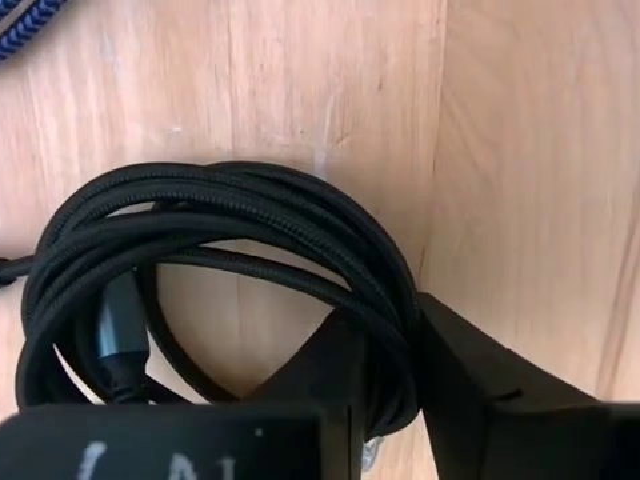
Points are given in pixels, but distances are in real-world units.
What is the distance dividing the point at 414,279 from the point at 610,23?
0.065 metres

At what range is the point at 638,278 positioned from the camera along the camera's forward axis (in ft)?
0.306

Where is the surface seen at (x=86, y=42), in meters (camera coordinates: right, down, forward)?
(-0.049, -0.041, 0.093)

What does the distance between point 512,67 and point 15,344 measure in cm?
13.7

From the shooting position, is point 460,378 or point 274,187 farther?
point 274,187

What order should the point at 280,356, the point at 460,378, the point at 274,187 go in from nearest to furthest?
the point at 460,378, the point at 274,187, the point at 280,356

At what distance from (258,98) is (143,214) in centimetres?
3.3

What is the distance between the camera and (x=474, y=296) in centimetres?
9.9

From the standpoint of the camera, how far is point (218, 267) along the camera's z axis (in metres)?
0.090

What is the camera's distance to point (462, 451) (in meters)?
0.067

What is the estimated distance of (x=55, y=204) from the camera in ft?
0.336

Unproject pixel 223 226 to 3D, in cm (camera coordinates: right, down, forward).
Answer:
(-1.9, -0.3, 8.6)

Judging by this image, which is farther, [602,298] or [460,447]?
[602,298]

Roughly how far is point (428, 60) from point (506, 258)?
4.6 centimetres

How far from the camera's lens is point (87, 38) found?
0.093 metres

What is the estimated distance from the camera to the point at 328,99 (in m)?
0.091

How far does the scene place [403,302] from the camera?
0.296 ft
